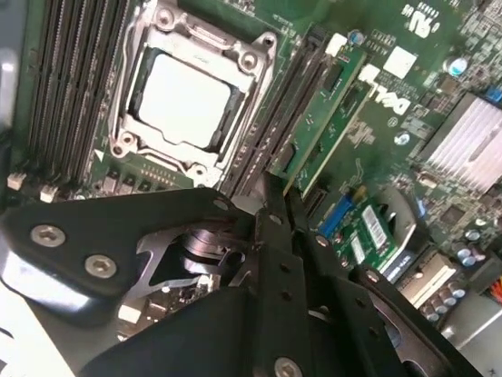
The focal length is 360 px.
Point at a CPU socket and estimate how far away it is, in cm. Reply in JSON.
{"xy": [199, 82], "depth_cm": 19.1}
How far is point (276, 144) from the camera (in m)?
0.208
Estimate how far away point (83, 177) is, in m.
0.233
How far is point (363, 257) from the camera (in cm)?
18.4
